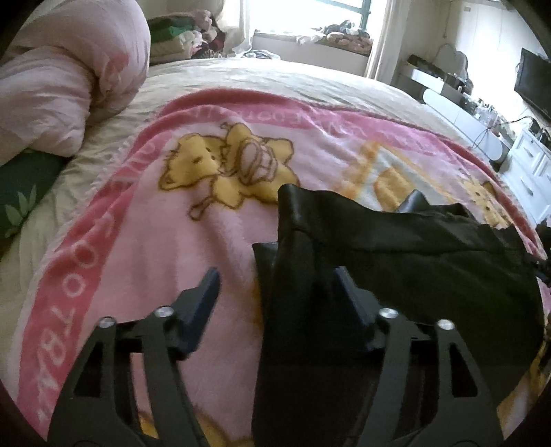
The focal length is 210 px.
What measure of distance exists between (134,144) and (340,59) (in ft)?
8.59

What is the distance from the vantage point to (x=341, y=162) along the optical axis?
0.31 m

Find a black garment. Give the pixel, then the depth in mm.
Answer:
[413, 248], 148 mm

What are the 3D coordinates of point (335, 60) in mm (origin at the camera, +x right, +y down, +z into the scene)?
(726, -1903, 1940)

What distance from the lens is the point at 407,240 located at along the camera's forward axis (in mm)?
152

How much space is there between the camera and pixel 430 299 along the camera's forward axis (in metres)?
0.12

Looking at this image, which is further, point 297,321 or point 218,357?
point 218,357

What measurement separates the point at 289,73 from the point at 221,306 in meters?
1.02

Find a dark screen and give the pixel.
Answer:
[533, 82]

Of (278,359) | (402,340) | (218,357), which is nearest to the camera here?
(402,340)

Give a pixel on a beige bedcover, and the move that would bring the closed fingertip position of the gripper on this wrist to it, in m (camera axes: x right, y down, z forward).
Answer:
(275, 74), offset (0.003, -0.681, 0.653)

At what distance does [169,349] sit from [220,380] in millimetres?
95

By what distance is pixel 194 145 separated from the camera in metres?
0.30

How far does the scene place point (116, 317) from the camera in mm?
131

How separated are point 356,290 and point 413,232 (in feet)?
0.37

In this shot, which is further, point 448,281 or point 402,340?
point 448,281

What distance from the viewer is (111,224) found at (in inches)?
7.57

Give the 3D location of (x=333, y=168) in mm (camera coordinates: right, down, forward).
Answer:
(85, -75, 298)

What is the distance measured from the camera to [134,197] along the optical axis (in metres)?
0.22

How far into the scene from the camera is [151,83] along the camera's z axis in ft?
2.21
